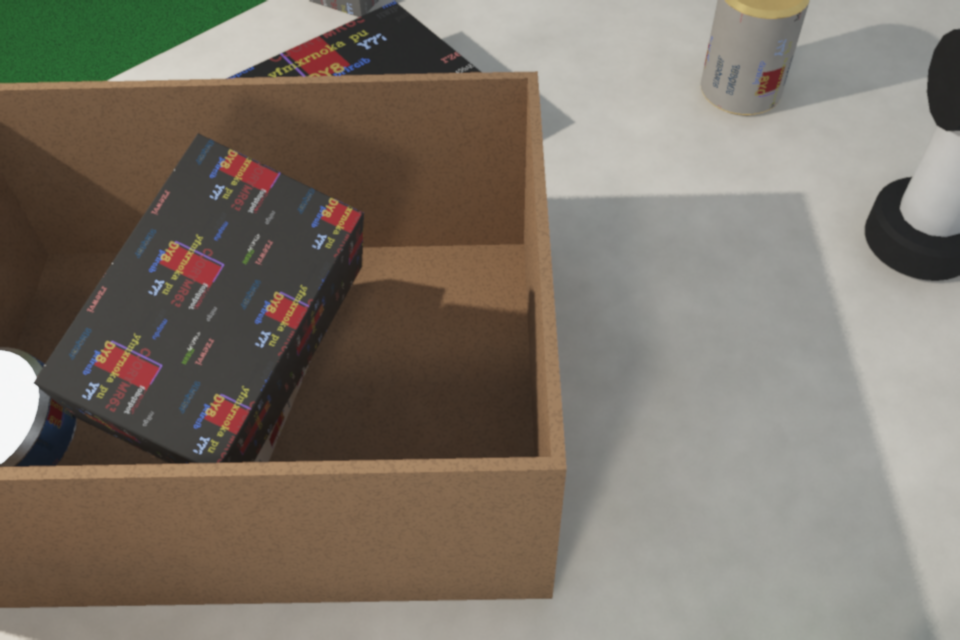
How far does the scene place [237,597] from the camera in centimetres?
59.0

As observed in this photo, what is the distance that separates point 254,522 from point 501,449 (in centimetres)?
20.4

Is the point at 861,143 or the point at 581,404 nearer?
the point at 581,404

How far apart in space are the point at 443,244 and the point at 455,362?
4.52 inches

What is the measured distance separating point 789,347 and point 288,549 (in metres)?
0.395

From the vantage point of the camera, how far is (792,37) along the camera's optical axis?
80.0cm

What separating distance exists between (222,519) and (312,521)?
0.047 m

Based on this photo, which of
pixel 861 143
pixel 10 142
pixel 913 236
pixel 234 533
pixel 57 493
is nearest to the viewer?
pixel 57 493

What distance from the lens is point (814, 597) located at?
59.4 cm

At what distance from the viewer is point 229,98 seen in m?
0.649

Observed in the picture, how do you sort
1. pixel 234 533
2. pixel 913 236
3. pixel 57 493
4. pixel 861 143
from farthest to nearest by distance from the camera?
pixel 861 143 → pixel 913 236 → pixel 234 533 → pixel 57 493

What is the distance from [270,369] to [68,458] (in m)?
0.249

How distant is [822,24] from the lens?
3.083ft

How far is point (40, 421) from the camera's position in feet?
1.735

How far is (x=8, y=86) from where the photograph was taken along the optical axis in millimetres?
643

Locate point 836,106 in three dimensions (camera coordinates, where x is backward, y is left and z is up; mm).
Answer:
(-867, -324, 194)

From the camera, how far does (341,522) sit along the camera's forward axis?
506 mm

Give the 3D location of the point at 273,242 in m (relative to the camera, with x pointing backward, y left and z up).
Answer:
(-0.520, 0.113, 0.042)

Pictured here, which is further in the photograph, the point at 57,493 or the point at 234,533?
the point at 234,533

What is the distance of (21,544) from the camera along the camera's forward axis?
0.524m

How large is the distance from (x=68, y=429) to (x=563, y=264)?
385mm

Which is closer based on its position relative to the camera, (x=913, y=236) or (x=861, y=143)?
(x=913, y=236)

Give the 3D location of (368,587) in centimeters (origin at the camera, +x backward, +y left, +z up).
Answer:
(-57.9, 6.8, -16.2)
